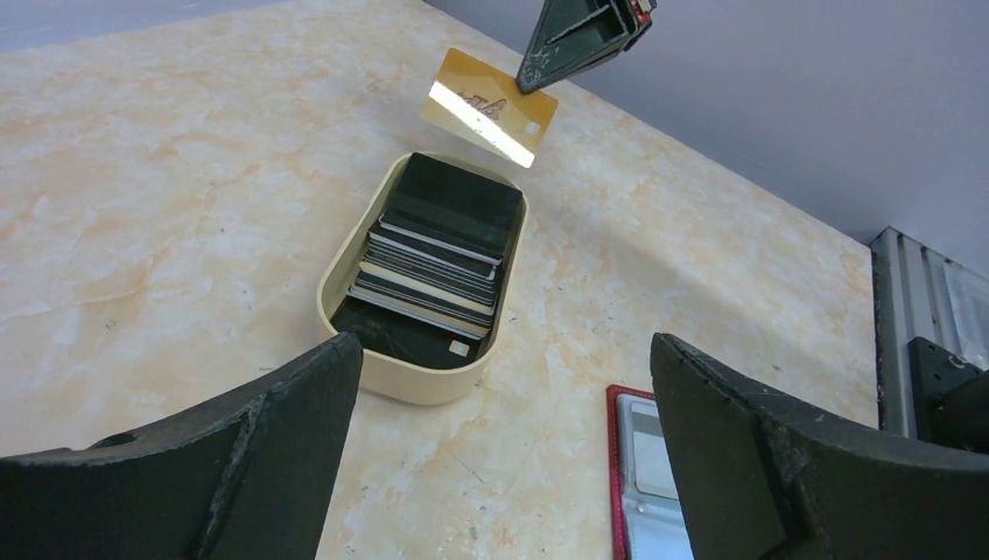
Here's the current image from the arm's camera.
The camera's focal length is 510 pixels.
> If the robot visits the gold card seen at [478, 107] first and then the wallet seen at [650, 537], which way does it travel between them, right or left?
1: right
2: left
1
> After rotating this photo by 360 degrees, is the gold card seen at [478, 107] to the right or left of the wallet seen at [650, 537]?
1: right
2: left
2
